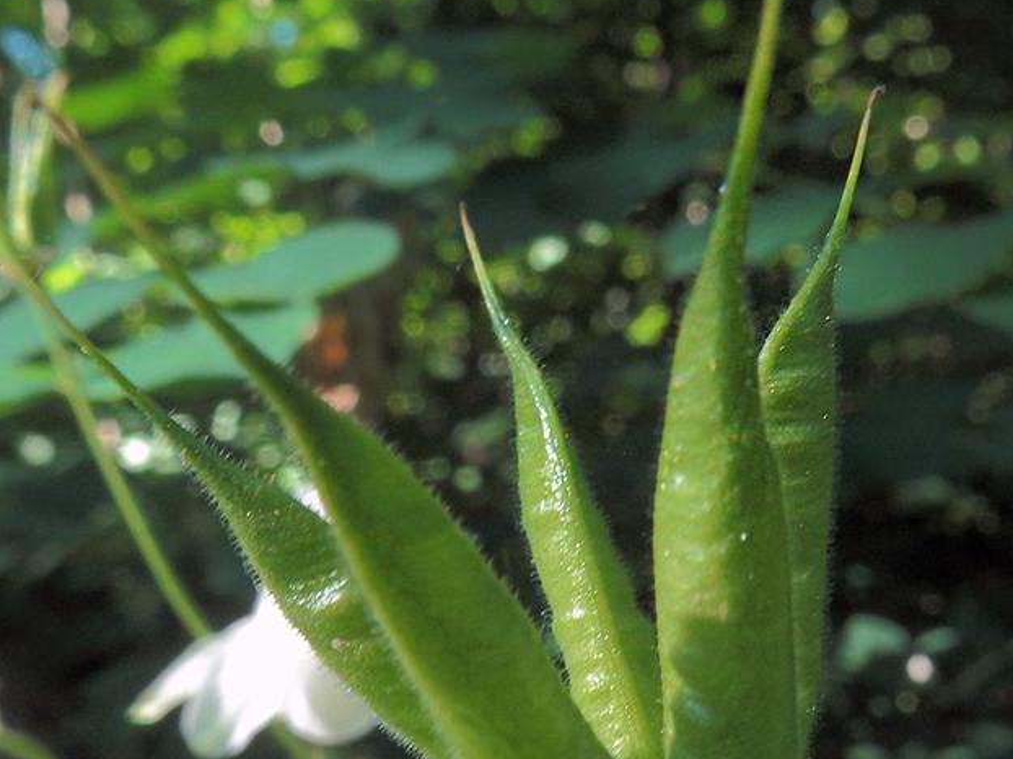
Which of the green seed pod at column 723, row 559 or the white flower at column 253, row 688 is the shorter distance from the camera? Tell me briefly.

Pretty sure it's the green seed pod.

